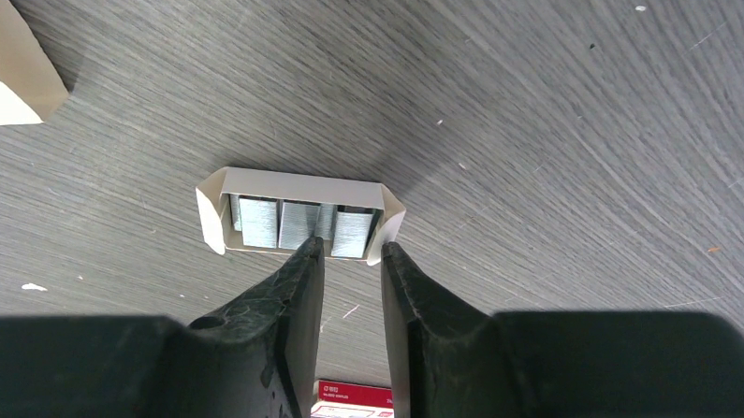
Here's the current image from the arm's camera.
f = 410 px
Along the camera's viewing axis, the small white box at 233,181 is 13 centimeters out.
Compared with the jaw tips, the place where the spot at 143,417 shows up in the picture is lower.
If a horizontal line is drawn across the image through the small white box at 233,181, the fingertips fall below it.
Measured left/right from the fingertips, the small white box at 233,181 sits 4 centimeters to the left.
